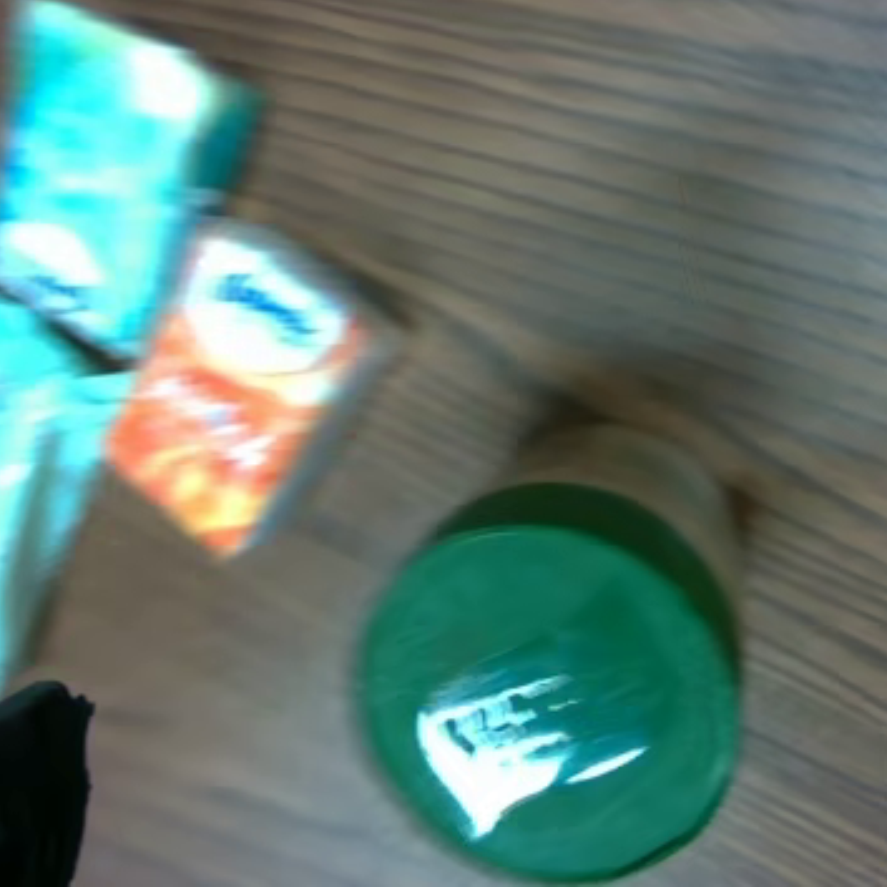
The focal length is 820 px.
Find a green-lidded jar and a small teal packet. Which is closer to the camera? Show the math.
Green-lidded jar: at (549, 647), depth: about 12.6 cm
Small teal packet: at (129, 121), depth: about 19.0 cm
Compare the depths: 12.6 < 19.0
Answer: green-lidded jar
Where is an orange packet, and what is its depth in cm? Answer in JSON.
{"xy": [270, 348], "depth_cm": 19.1}
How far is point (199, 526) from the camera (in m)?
0.21
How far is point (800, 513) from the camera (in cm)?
19.9
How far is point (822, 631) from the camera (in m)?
0.20
